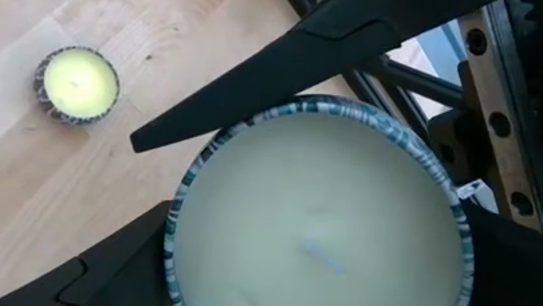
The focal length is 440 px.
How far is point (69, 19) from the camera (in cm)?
38.0
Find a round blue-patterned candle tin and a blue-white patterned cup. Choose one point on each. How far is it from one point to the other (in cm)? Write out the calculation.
Round blue-patterned candle tin: pixel (321, 254), depth ≈ 8.9 cm
Blue-white patterned cup: pixel (309, 105), depth ≈ 8.2 cm
Difference across the image ≈ 3.0 cm
Depth difference = 8.9 - 8.2 = 0.7 cm
Total distance = √(difference across the image² + depth difference²) = √(3.0² + 0.7²) = 3.1 cm
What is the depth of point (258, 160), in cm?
8.5
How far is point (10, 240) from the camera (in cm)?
33.0
